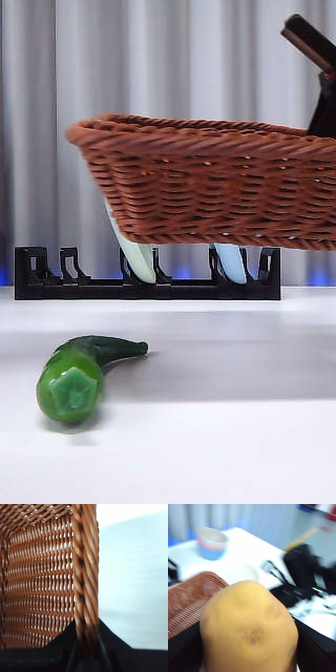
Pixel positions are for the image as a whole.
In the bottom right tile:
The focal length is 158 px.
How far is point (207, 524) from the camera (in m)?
0.926
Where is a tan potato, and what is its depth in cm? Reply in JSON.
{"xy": [247, 628], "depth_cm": 7.9}
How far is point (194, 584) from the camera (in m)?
0.506
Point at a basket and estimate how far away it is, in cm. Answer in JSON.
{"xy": [176, 605], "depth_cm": 45.9}
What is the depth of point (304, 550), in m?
0.295
